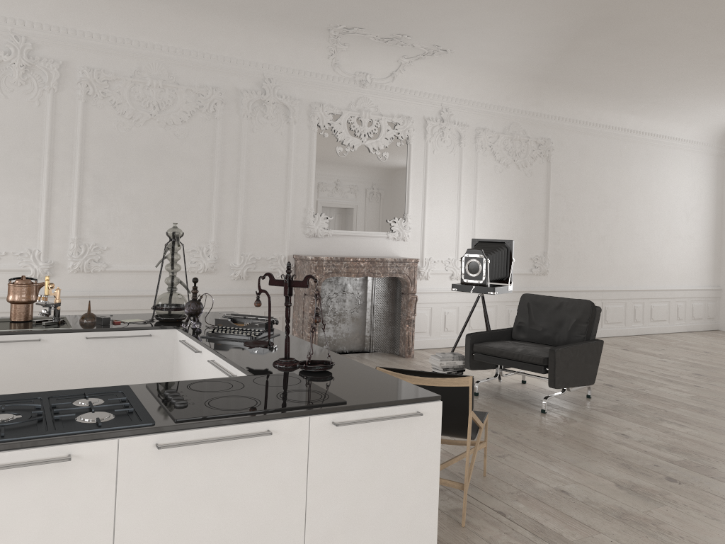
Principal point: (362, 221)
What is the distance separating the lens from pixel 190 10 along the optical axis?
6.58 m

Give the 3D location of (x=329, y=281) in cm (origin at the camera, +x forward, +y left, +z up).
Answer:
(790, 42, -75)

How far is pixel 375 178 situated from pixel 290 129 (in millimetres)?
1311

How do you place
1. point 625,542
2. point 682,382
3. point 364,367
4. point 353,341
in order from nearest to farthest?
point 364,367, point 625,542, point 682,382, point 353,341

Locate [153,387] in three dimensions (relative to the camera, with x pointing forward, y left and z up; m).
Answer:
(2.41, 0.80, -0.63)

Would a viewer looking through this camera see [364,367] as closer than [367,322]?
Yes

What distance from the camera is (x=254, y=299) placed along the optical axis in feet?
23.9

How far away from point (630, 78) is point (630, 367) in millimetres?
3889

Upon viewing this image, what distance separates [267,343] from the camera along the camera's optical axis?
9.94 feet

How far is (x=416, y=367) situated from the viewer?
7280mm

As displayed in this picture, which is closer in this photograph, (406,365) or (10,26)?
(10,26)

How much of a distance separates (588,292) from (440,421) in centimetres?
824

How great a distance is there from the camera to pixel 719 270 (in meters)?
11.8

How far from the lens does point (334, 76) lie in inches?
306

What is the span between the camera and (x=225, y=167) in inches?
281

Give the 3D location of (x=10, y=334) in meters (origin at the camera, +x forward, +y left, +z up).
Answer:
(3.54, 1.99, -0.64)

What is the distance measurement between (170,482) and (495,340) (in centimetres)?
485

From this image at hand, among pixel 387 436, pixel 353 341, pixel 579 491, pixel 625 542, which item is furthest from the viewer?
pixel 353 341

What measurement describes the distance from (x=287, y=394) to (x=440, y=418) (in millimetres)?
616

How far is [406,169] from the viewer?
27.3ft

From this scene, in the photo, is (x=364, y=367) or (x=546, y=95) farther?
(x=546, y=95)

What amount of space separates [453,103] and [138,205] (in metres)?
4.42

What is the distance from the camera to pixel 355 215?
26.1 feet
